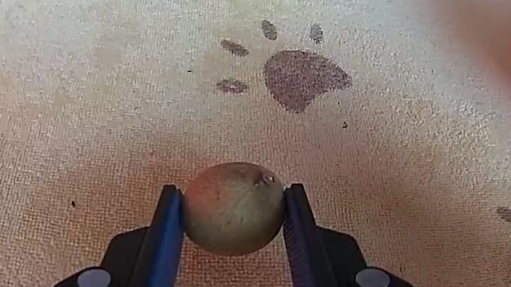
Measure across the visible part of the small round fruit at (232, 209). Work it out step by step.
Physical size ≈ 2.6 cm
Opposite edges: (232, 162), (232, 256)
Size in pixels = 256 − 162 = 94 px
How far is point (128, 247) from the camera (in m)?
0.093
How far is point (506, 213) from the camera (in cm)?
16.3
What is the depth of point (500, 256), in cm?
14.8
